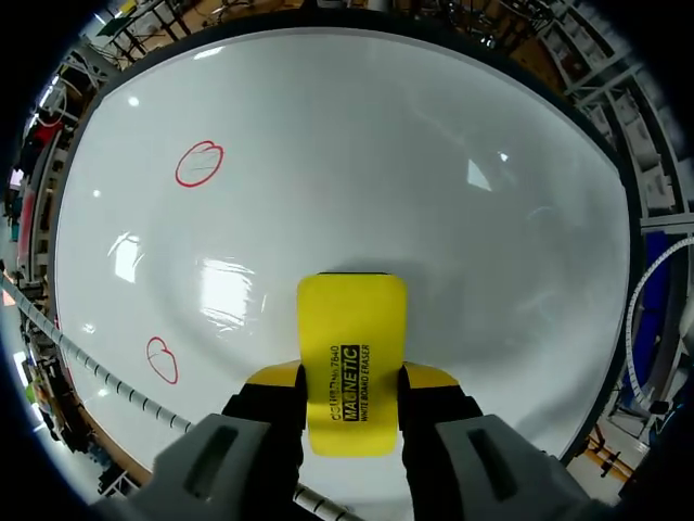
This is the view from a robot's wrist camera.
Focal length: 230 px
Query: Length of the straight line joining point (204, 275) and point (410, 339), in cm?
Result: 13.3 cm or so.
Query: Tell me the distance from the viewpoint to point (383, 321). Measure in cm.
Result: About 9.2 cm from the camera.
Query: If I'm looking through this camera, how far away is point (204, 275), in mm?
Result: Close to 123 mm.
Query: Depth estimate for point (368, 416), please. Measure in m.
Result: Maybe 0.089 m.
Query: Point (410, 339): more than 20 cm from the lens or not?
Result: No
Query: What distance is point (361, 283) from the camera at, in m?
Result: 0.092 m or so.
